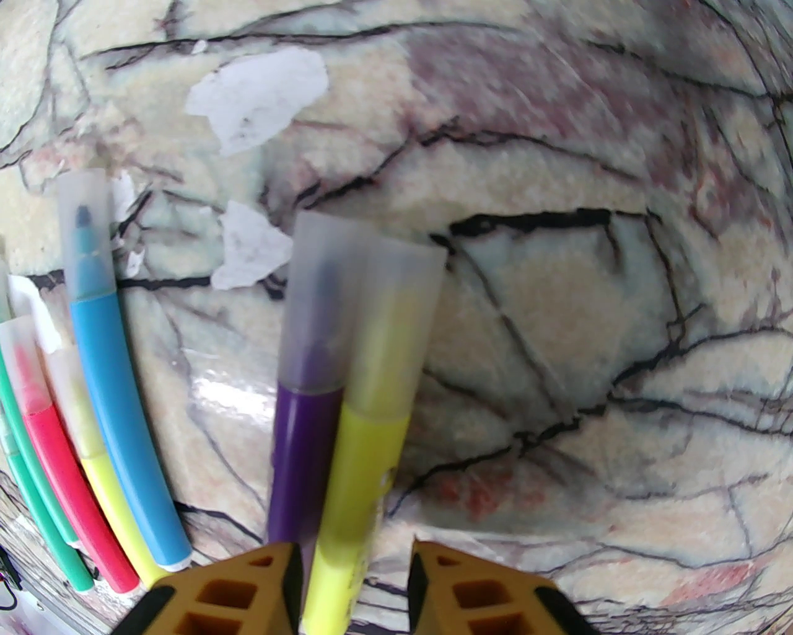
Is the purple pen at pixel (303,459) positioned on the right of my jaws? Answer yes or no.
No.
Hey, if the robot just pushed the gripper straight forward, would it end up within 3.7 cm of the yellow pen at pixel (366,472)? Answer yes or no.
Yes.
